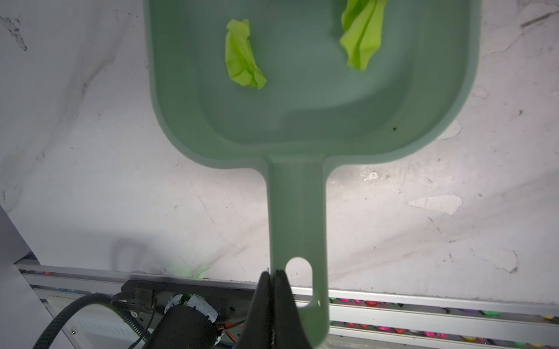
Tell me the distance from the viewpoint to the dustpan seen at (302, 121). No need to be exact. approx. 5 inches
What's the distance from my viewpoint to point (472, 113)? No need to be exact. approx. 4 inches
Depth of point (146, 274) from the viewer? No need to be exact. approx. 9 inches
Please tell me the depth of point (193, 250) as seen from the camera. No need to be exact. approx. 8 inches
Point (226, 226) is how far from the camera? No need to be exact. approx. 7 inches
